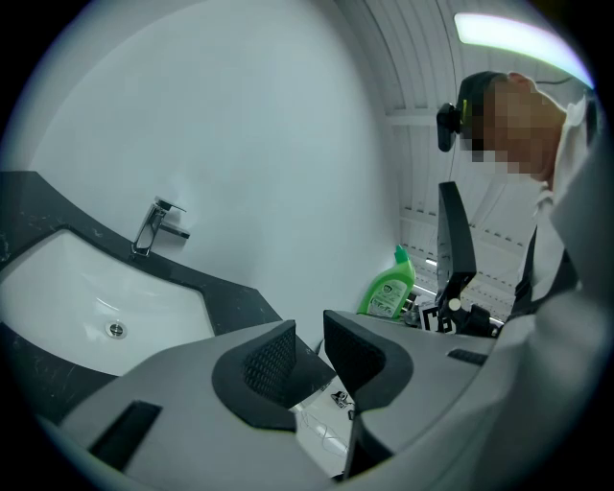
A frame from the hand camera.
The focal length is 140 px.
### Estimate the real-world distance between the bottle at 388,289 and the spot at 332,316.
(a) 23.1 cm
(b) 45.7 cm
a

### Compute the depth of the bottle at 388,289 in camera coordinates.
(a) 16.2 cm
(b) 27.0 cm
b

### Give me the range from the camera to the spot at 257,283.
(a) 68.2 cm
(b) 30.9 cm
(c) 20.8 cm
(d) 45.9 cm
a

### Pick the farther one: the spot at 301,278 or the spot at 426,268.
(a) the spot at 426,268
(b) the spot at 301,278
a

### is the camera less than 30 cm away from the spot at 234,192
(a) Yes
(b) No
b

